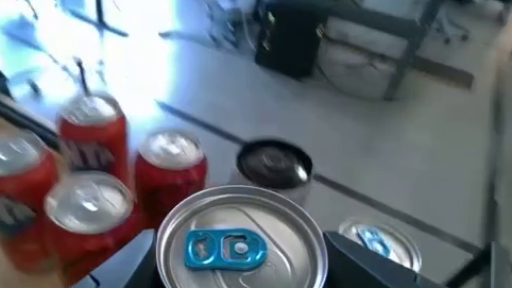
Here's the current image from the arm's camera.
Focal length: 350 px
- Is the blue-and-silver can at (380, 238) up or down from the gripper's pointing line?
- Down.
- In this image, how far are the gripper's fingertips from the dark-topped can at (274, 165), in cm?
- 13.4 cm.
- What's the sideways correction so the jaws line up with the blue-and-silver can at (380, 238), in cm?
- Right 9.7 cm.
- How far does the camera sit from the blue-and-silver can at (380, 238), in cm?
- 22.4 cm.
